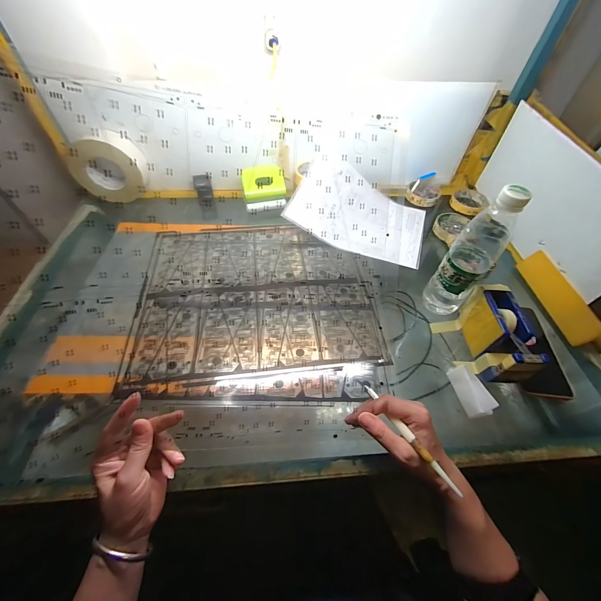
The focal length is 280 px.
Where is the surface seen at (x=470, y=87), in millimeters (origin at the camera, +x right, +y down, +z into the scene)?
(361, -451, 596)

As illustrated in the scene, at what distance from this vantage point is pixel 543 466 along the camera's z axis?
0.59 metres

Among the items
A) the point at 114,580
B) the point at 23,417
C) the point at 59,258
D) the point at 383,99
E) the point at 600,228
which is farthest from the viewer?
the point at 383,99

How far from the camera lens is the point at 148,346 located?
44.6cm

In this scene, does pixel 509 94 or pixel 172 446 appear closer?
pixel 172 446

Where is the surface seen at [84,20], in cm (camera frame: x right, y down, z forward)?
(-44.1, -57.1, 57.3)

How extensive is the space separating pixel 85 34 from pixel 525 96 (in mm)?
931

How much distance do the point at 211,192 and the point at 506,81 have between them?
768 mm

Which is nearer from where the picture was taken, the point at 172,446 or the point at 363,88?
the point at 172,446

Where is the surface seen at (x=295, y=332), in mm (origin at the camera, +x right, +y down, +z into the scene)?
(-8, 53, 470)

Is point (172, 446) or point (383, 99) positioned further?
point (383, 99)

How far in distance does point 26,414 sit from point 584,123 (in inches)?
52.27

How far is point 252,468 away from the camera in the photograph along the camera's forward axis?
1.147 ft

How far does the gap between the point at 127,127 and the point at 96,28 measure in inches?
8.10

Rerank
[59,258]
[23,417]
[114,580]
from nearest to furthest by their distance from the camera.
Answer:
1. [114,580]
2. [23,417]
3. [59,258]

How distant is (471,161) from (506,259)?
298mm

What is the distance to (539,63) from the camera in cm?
55.8

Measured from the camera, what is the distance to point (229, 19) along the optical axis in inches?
28.51

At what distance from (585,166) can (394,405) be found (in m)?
0.53

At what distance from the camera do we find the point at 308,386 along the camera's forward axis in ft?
1.36

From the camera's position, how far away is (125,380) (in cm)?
41.0

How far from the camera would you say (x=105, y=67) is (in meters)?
0.64

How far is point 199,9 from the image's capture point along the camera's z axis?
2.239 ft
